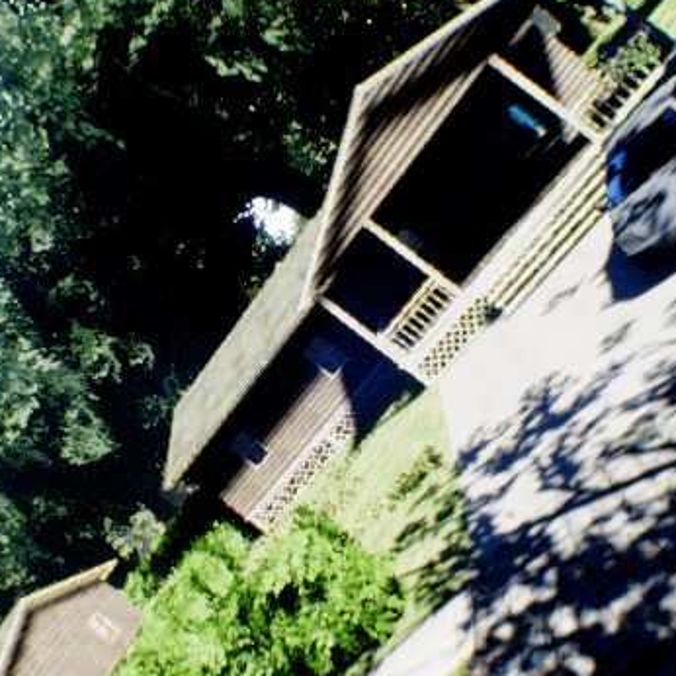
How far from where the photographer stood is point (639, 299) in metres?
10.7

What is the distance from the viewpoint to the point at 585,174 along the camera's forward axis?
17.1m

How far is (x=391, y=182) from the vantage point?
1785cm

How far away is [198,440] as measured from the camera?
24214 mm

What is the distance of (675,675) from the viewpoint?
4.95 m

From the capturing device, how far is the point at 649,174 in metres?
10.8

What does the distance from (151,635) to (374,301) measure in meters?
13.7

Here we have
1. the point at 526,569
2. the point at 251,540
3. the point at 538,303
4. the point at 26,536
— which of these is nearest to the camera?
the point at 526,569

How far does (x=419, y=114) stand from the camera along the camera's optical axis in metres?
17.5

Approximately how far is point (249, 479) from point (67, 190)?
21945mm

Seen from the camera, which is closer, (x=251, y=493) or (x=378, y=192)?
(x=378, y=192)

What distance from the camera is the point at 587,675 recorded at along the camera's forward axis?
221 inches

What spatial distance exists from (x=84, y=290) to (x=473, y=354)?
27967 mm

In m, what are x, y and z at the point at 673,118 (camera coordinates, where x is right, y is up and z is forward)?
(5.09, 3.36, 10.84)

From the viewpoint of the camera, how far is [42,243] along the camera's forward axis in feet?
119

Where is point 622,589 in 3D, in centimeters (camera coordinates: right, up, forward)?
(257, -234, 605)

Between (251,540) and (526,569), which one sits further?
(251,540)

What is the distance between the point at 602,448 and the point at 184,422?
2190 centimetres

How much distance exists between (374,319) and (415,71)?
8957mm

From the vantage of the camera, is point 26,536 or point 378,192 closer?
point 378,192

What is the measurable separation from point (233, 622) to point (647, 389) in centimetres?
682

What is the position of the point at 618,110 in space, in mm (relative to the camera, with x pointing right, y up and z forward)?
(7220, 5932, 18238)

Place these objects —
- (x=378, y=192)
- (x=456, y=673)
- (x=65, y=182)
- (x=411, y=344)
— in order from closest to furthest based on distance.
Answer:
(x=456, y=673), (x=378, y=192), (x=411, y=344), (x=65, y=182)
